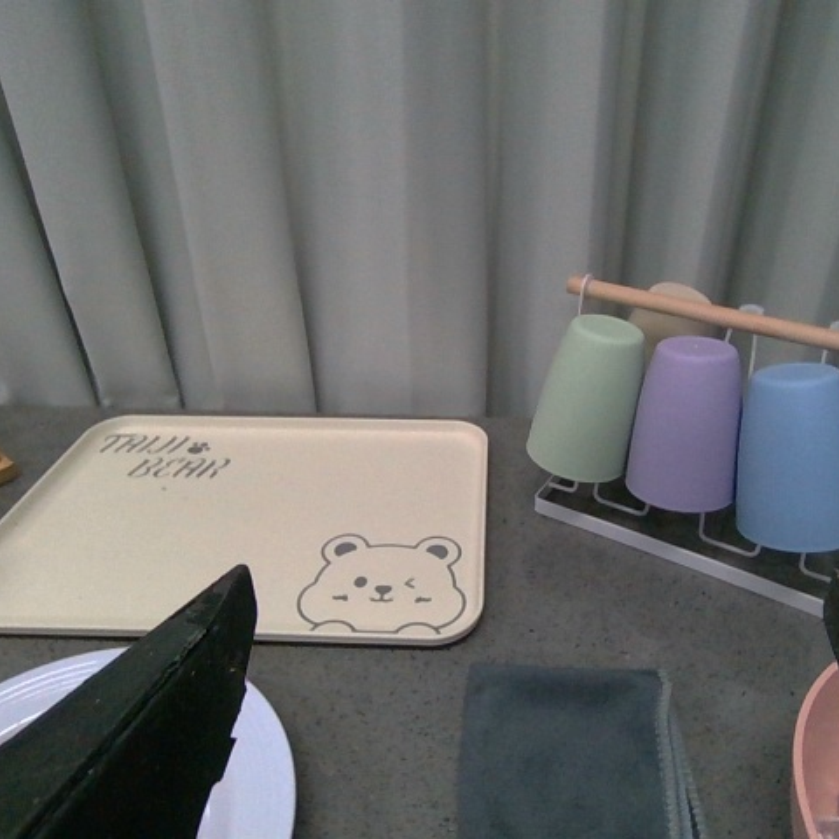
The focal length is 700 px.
Question: Suppose the grey cloth at (570, 752) and a cup placed at the exact middle of the image trade positions. Which way does the grey cloth at (570, 752) travel, right or left?
[a] right
[b] left
Answer: [b]

Question: If this photo were cut into a left photo and a right photo, which one, right or left, would the grey cloth at (570, 752) mostly fit into?
[a] right
[b] left
Answer: [a]

